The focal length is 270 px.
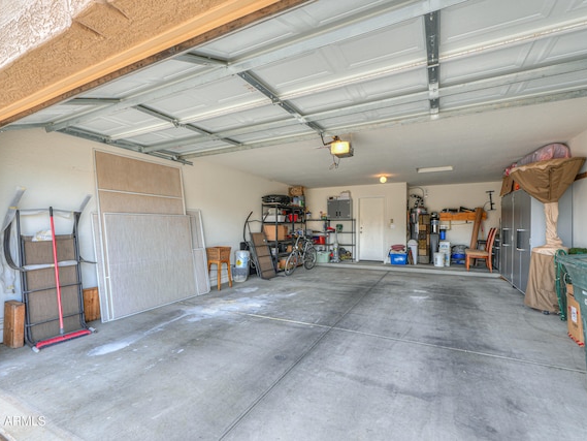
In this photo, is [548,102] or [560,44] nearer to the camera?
[560,44]

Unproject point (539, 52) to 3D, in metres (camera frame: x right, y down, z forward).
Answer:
(1.77, -1.21, 1.86)

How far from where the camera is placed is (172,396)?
2044 millimetres

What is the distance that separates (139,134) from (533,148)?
6.03 m

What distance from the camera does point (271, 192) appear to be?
7.78 meters

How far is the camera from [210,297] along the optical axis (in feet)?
15.5

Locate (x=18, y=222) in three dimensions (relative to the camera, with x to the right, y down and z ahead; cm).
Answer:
(-299, 2, 302)

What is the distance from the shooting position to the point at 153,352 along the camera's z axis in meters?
2.73

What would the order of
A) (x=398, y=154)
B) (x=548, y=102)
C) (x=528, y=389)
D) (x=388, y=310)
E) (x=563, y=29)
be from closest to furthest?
(x=563, y=29) < (x=528, y=389) < (x=548, y=102) < (x=388, y=310) < (x=398, y=154)

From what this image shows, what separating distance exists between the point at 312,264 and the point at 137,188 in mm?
4919

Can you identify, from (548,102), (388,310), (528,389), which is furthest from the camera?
(388,310)

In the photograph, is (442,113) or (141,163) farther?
(141,163)

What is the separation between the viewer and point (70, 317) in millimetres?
3311

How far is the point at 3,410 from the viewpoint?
1.95 metres

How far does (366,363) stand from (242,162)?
14.4 ft

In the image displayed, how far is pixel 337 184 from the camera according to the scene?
27.6 ft

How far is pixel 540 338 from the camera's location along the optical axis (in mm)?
2815

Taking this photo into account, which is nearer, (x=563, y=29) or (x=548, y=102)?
(x=563, y=29)

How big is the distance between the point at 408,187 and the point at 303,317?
6432 mm

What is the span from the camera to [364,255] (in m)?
8.78

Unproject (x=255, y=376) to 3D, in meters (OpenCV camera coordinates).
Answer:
(-0.32, 1.31, 2.26)

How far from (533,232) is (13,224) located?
6.95 meters

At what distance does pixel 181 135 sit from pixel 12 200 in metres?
1.95
